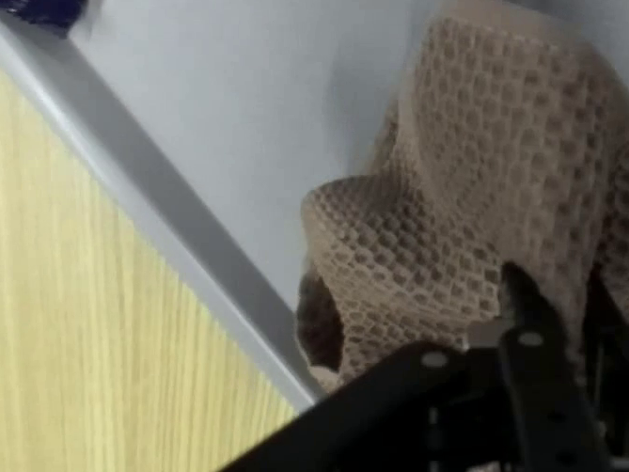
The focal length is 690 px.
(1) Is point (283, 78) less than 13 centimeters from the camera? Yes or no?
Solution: no
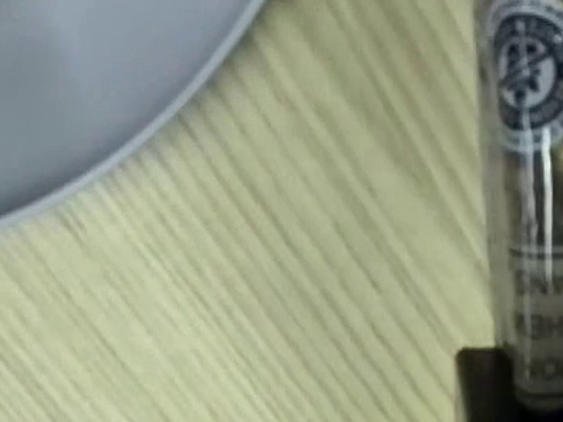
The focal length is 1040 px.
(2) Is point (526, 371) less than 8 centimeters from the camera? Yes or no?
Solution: no
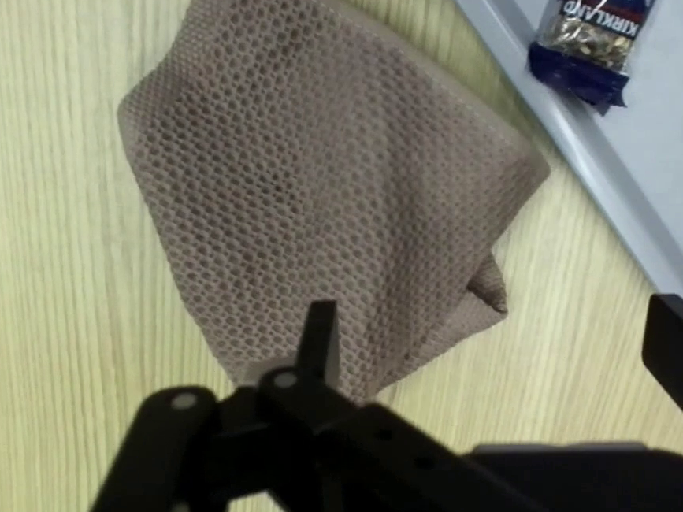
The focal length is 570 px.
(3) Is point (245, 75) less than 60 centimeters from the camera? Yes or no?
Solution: yes
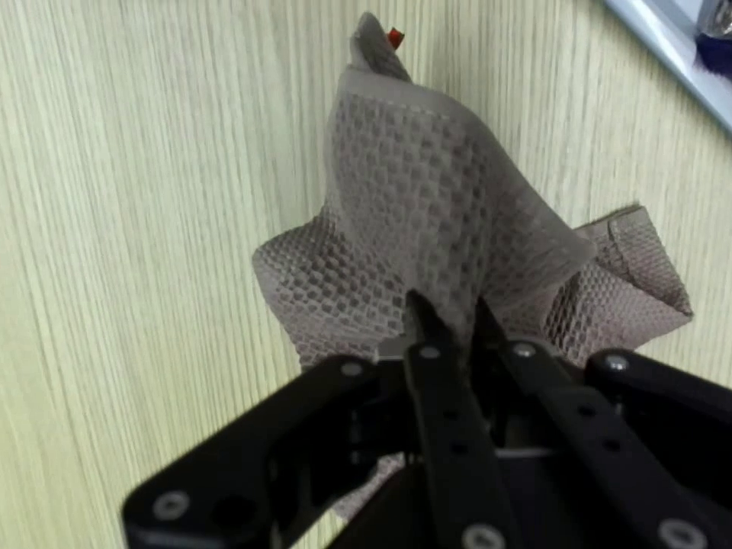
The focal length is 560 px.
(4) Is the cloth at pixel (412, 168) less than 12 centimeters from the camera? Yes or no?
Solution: no
